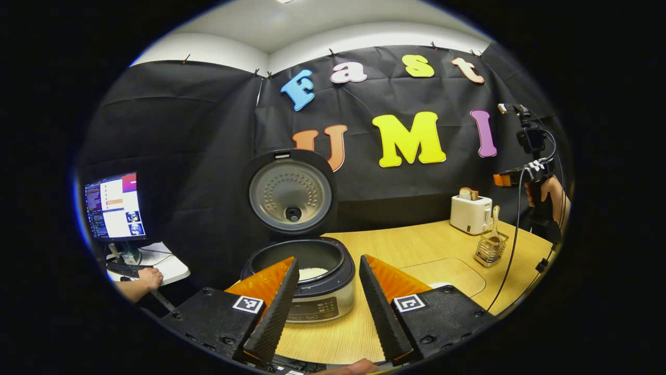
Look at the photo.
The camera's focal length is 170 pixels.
- How far does the camera sit from the spot at pixel (408, 72)? (Unit: metres) Round it.
- 0.58 m
- Could you estimate how far the rice cooker at (317, 297) is from the camera? (Unit: metres) Round it.
- 0.18 m
- Check: the toaster at (471, 215) nearer than 0.22 m to camera? Reply YES or NO.
- NO
- how far the rice cooker at (317, 297) from the toaster at (471, 215)
(Unit: metres) Round it.
- 0.60 m
